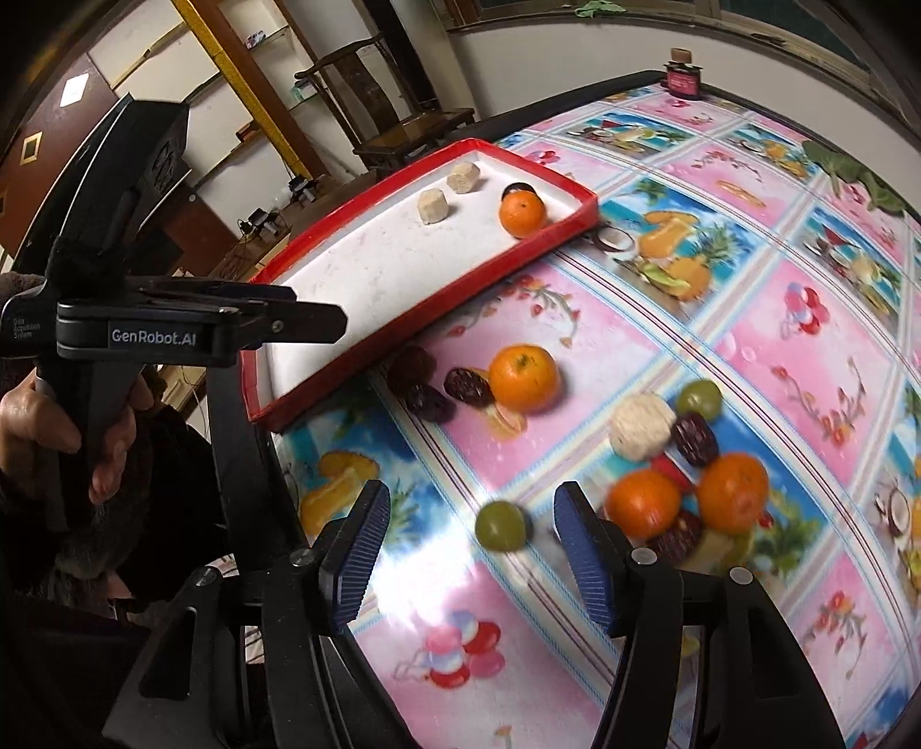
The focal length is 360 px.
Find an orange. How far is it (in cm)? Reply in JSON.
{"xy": [523, 378], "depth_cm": 17.0}
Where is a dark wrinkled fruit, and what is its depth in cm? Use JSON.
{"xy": [467, 388], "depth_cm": 19.3}
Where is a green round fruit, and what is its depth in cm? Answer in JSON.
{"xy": [501, 525], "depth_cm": 15.1}
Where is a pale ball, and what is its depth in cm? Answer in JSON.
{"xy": [641, 427], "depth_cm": 14.8}
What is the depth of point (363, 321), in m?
0.262
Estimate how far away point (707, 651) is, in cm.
4.8
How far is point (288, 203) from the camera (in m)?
1.551
